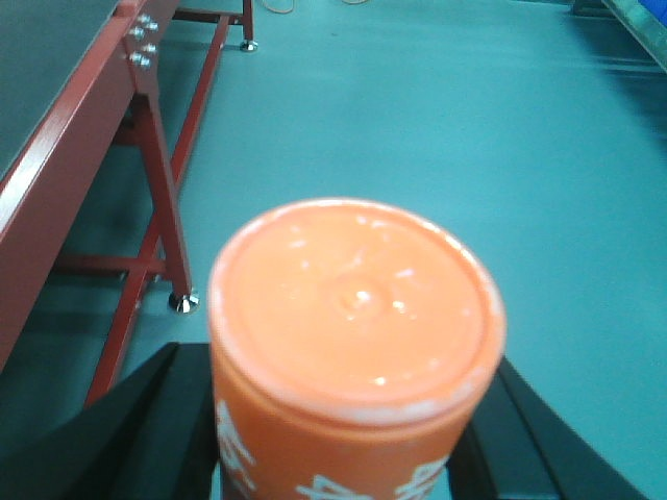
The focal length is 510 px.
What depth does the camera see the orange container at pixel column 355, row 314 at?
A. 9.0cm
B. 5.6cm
A. 9.0cm
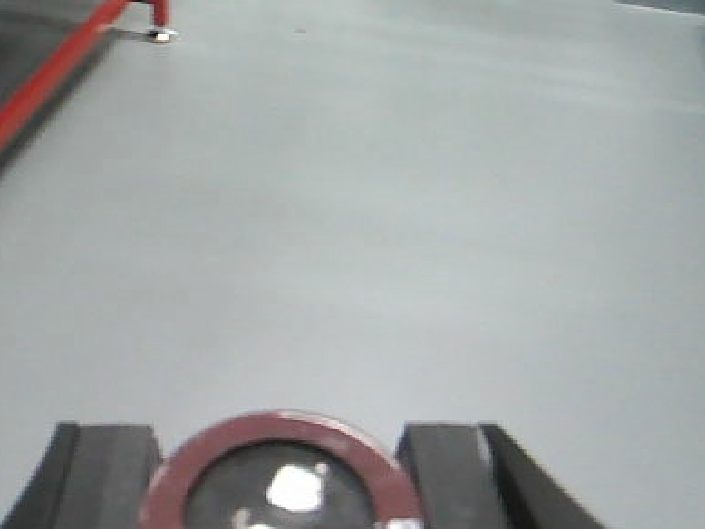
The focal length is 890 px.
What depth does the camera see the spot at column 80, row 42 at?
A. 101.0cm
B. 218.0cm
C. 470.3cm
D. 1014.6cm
B. 218.0cm
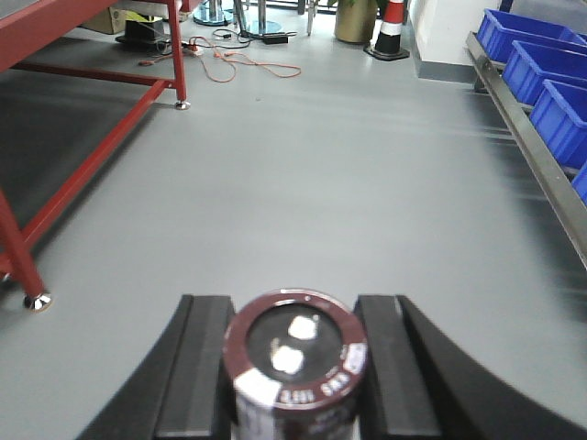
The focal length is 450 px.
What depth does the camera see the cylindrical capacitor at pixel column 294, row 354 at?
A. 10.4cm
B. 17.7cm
A. 10.4cm
